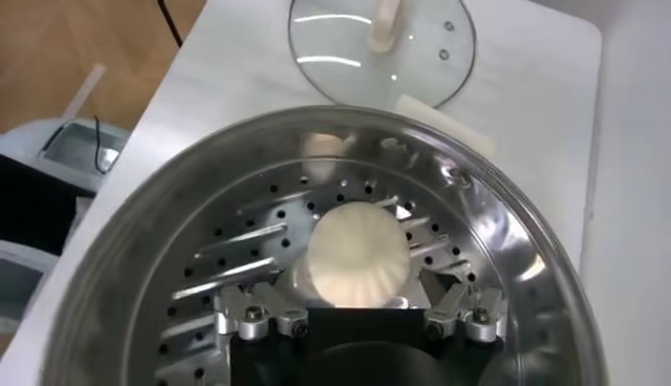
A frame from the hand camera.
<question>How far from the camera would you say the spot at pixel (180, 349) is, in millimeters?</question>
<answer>~238 mm</answer>
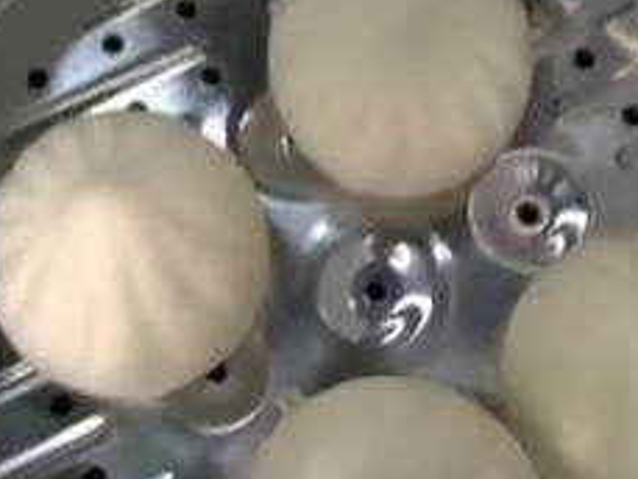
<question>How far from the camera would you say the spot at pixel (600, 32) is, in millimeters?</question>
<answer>~281 mm</answer>
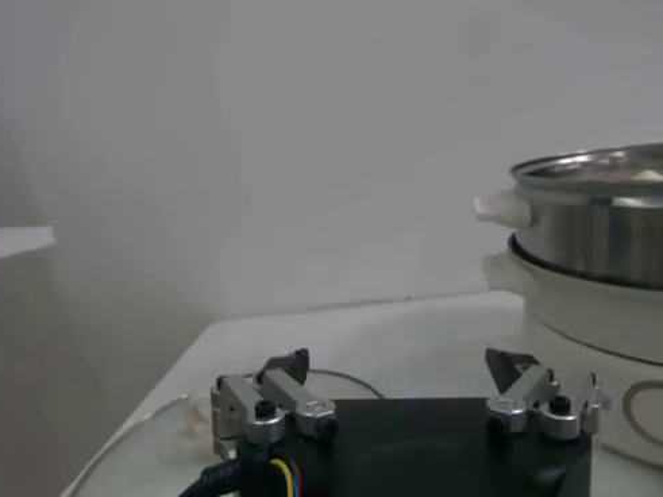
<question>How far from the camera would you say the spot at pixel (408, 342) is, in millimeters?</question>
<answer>~571 mm</answer>
